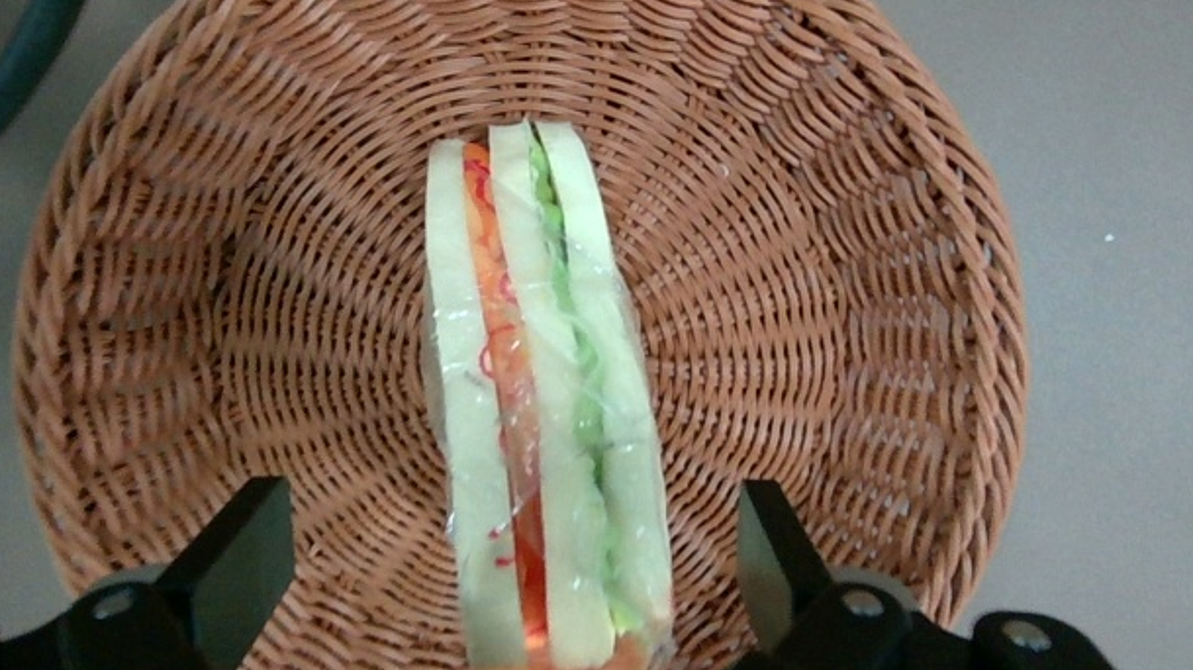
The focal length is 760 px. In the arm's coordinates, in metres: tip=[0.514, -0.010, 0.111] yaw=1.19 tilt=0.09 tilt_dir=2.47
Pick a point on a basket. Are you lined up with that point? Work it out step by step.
Basket: at (847, 218)
Where the gripper would land: (522, 472)
Offset right in the picture ≈ 0.104 m
Offset up in the picture ≈ 0.055 m
Picture right, in the arm's axes = (cos(yaw), sin(yaw)) = (cos(1.19), sin(1.19)) = (0.372, 0.928)
Picture up, in the arm's axes = (-sin(yaw), cos(yaw)) = (-0.928, 0.372)
Move = offset right × picture right + offset up × picture up = 0.104 × (0.372, 0.928) + 0.055 × (-0.928, 0.372) = (-0.012, 0.117) m
Goal = tip + move = (0.514, -0.010) + (-0.012, 0.117) = (0.502, 0.107) m
Length of the move = √((-0.012)² + 0.117²) = 0.118 m
Lined up (within 0.02 m)? 0.118 ≥ 0.02, so no
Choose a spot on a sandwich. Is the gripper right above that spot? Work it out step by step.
Sandwich: at (543, 414)
Where the gripper would land: (522, 472)
Offset right in the picture ≈ 0.005 m
Offset up in the picture ≈ 0.012 m
Picture right, in the arm's axes = (cos(yaw), sin(yaw)) = (cos(1.19), sin(1.19)) = (0.372, 0.928)
Picture up, in the arm's axes = (-sin(yaw), cos(yaw)) = (-0.928, 0.372)
Move = offset right × picture right + offset up × picture up = 0.005 × (0.372, 0.928) + 0.012 × (-0.928, 0.372) = (-0.009, 0.009) m
Goal = tip + move = (0.514, -0.010) + (-0.009, 0.009) = (0.505, -0.001) m
Length of the move = √((-0.009)² + 0.009²) = 0.013 m
Lined up (within 0.02 m)? 0.013 < 0.02, so yes
